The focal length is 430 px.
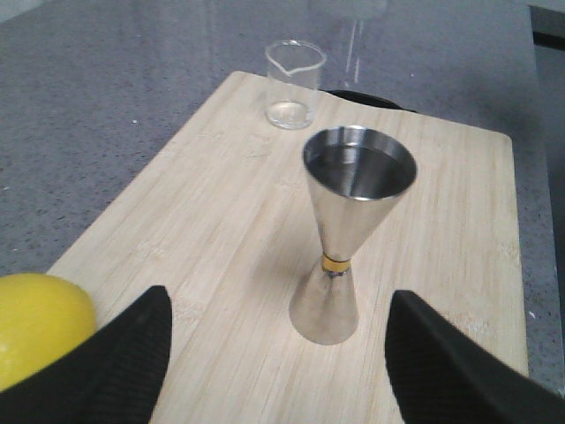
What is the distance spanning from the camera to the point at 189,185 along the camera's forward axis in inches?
12.83

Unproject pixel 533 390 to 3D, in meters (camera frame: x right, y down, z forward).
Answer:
(0.042, 0.033, 0.073)

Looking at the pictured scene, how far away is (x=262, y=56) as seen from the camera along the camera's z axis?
524mm

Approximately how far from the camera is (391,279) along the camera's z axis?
279 millimetres

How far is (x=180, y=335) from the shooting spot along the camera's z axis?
239 millimetres

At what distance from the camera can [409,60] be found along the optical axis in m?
0.548

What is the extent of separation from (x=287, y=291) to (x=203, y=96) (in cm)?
25.8

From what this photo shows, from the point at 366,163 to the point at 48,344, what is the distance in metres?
0.154

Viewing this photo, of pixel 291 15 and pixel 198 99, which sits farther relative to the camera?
pixel 291 15

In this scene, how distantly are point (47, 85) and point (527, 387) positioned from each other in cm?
48.1

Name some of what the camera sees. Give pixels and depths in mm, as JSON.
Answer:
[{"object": "jigger", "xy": [350, 230], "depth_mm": 184}]

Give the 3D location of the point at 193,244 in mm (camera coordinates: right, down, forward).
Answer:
(-59, 33, 286)

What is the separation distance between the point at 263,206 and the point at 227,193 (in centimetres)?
2.9

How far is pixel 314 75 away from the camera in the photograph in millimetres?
357

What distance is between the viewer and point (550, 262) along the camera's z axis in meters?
0.324

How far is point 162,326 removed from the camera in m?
0.104

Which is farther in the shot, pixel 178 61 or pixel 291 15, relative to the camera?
pixel 291 15
